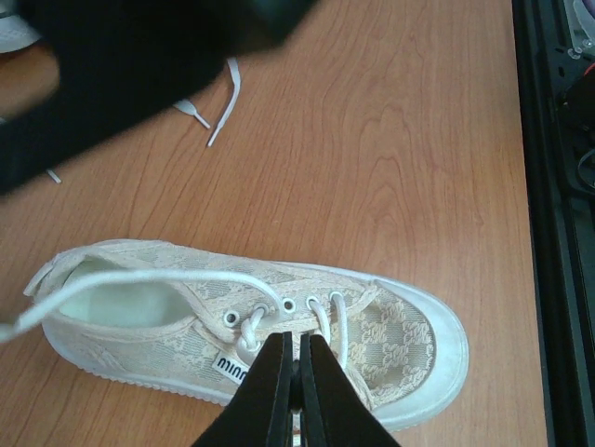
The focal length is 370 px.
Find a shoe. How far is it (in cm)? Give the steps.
Location: (155, 314)
Opposite edges: (33, 298), (467, 365)
Apparent size = sqrt((467 - 33)^2 + (365 - 298)^2) = 439 px
Physical size ≈ 22.6 cm
Depth = focal length * physical size / apparent size = 370 * 22.6 / 439 = 19.0 cm
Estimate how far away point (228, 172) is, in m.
0.290
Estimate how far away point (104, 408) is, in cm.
21.4
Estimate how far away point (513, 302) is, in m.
0.288
